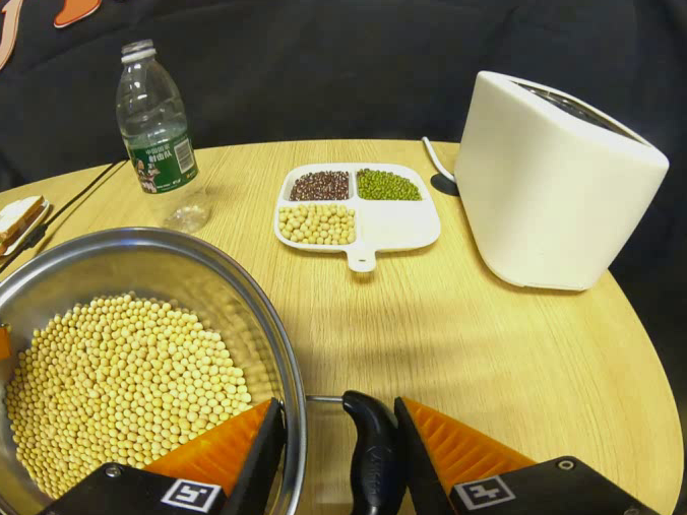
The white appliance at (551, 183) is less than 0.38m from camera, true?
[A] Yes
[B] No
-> A
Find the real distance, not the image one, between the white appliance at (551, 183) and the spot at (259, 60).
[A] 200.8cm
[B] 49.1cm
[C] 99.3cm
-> B
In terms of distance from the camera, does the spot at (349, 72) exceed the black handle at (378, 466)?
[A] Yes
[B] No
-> A
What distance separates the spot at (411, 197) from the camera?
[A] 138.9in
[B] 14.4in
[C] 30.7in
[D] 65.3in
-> B
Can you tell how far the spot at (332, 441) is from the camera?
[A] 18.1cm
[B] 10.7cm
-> A
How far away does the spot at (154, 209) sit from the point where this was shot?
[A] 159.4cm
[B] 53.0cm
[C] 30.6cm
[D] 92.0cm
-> C
